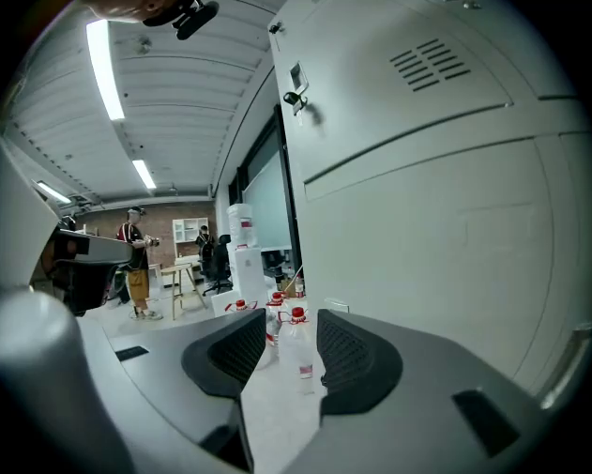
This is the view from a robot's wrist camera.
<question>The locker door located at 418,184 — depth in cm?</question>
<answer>9.6 cm</answer>
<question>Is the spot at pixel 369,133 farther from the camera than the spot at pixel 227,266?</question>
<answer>No</answer>
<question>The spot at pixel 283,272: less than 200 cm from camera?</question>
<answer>Yes</answer>
